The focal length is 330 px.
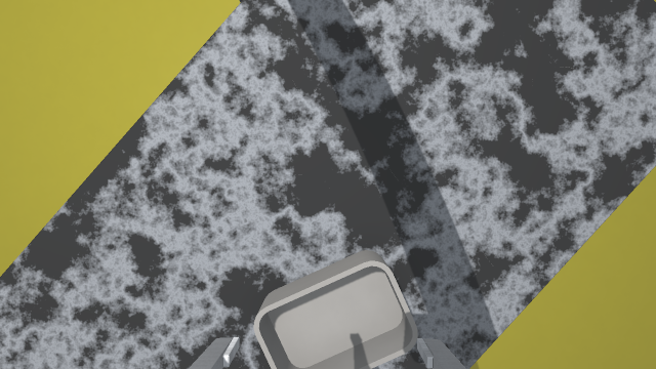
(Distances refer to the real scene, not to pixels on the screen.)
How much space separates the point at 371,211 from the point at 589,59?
0.325m

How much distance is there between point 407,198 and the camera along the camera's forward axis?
405 mm

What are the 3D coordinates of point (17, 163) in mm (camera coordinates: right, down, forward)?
(-1131, -77, 1195)

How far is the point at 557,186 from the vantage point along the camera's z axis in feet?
1.330

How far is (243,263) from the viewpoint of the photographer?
406 mm

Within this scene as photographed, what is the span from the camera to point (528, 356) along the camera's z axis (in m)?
1.225

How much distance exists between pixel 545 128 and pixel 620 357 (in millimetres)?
1370

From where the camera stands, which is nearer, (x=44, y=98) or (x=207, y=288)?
(x=207, y=288)

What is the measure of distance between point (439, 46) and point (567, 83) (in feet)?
0.538

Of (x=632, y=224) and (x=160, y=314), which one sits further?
(x=632, y=224)

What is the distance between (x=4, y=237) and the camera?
3.945 feet

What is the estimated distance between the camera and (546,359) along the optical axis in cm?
122.6

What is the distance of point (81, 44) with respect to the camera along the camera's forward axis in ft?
3.885

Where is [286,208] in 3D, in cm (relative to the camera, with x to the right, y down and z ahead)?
(-5.1, 3.0, 40.5)

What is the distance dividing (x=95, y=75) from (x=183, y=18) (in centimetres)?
38.0

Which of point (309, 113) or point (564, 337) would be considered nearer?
point (309, 113)

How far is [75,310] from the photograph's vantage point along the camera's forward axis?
0.407 meters
